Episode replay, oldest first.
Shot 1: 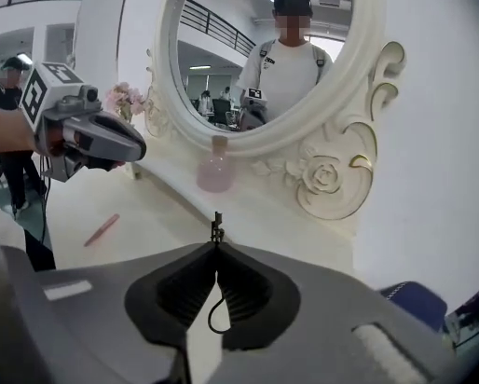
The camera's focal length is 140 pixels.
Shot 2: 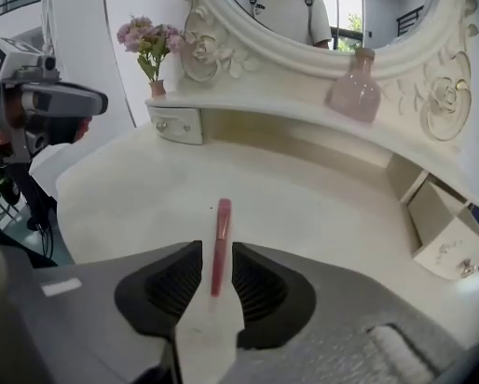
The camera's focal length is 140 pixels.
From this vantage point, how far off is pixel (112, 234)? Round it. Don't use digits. thirteen centimetres
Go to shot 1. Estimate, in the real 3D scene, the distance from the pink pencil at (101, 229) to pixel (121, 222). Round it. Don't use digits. five centimetres
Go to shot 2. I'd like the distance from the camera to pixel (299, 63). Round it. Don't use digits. eighteen centimetres
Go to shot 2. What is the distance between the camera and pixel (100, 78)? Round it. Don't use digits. thirty-four centimetres
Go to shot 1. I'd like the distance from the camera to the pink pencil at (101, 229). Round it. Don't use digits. twenty-two centimetres
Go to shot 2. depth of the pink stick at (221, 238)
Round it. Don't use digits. fourteen centimetres
